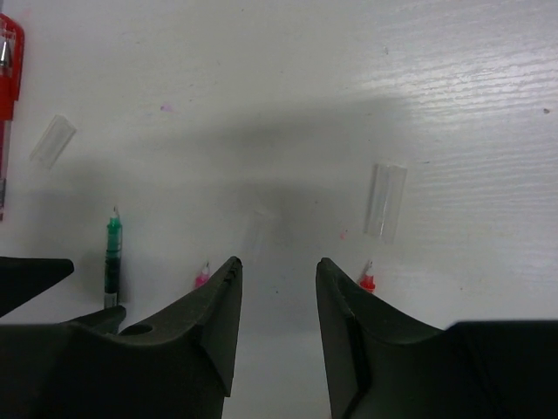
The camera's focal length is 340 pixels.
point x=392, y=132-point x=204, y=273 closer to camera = point x=392, y=132
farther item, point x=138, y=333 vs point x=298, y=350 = point x=298, y=350
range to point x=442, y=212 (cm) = 18.0
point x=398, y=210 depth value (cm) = 18.5
